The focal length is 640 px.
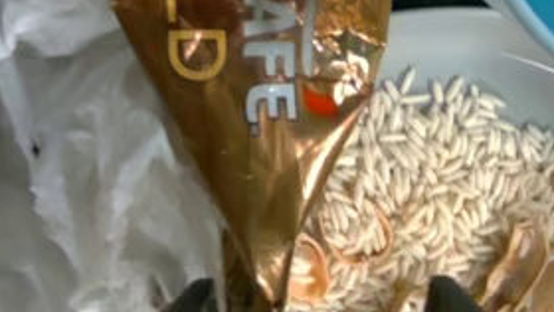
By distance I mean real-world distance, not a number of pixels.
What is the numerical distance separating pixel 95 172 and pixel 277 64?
0.132 feet

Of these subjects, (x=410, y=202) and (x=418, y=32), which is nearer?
(x=418, y=32)

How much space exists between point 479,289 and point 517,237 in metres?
0.017

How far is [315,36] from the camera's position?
90 mm

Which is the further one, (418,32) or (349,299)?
(349,299)

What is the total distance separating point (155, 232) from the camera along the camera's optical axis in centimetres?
11.5

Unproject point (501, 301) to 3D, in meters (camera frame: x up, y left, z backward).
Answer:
(-0.037, -0.058, -0.165)

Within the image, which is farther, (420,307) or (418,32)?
(420,307)

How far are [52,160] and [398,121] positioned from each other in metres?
0.079

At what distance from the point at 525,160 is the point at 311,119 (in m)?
0.086

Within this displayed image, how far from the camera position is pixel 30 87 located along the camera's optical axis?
11.1 centimetres

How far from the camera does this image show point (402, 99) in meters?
0.151

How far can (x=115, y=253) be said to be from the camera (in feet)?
0.381

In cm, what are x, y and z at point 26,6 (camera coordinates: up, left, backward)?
(2.5, 4.1, -10.7)

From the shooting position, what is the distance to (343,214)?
0.515ft

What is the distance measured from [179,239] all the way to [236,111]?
1.22 inches

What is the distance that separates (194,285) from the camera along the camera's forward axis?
3.60 inches

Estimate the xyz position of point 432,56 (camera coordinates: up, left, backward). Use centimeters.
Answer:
(2.3, -3.7, -14.7)

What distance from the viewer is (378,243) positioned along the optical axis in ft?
0.522

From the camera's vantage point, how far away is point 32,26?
107 millimetres
